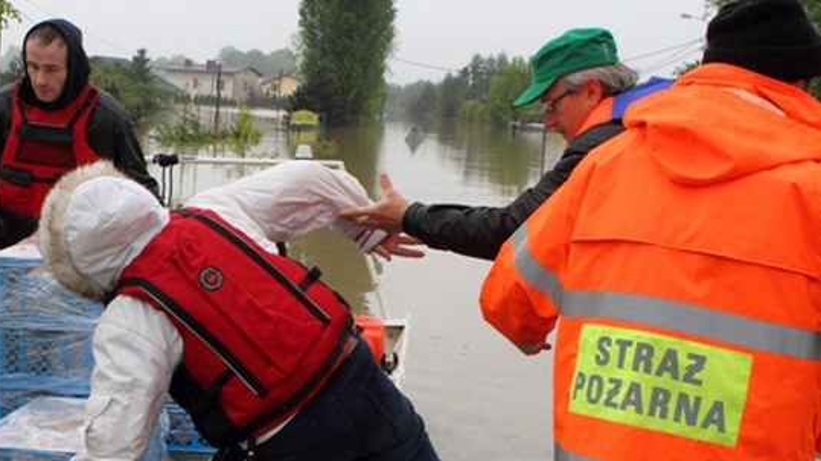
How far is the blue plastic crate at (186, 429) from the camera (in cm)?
403.9
